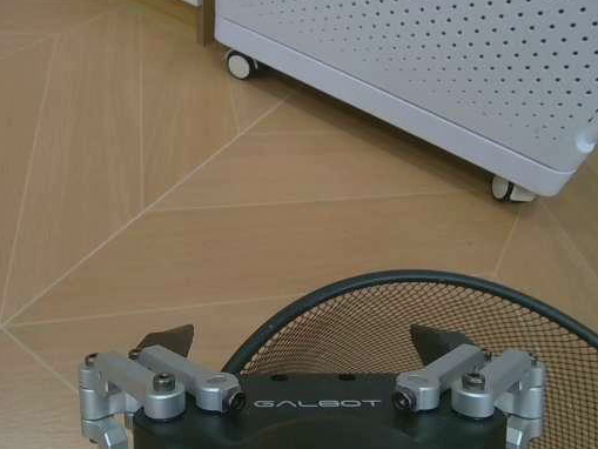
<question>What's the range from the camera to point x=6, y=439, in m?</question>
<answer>0.392 m.</answer>
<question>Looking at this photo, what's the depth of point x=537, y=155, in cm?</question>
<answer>58.7 cm.</answer>
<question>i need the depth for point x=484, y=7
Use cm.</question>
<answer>51.6 cm.</answer>
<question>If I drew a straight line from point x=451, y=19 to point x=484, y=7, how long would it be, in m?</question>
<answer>0.038 m.</answer>
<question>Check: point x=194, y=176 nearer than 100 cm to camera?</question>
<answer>Yep.</answer>
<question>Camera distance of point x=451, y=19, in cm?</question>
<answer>54.2 cm.</answer>
